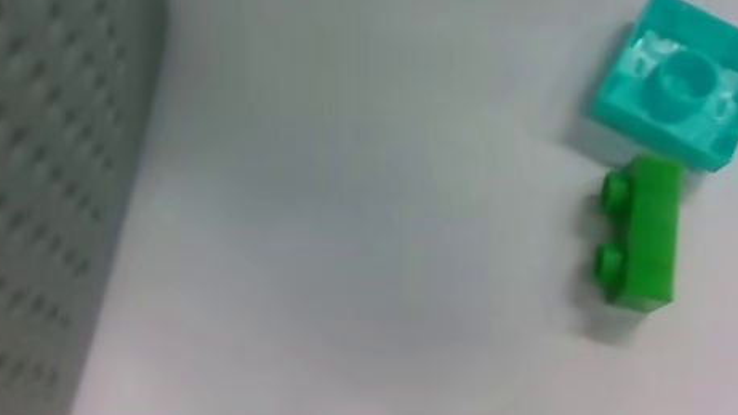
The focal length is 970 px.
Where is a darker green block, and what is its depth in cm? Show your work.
Pixel: (639, 231)
Endpoints: (631, 309), (644, 154)
Apparent span = √((644 − 631)² + (309 − 154)²) = 156 px
Actual span ≈ 3.4 cm
Depth = focal length × actual span ÷ apparent span = 970 × 3.4 ÷ 156 = 21.1 cm
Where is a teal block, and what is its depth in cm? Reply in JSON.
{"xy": [684, 79], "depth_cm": 22.6}
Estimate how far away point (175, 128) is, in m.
0.236
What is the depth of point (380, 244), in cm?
22.5
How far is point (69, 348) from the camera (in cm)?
19.2
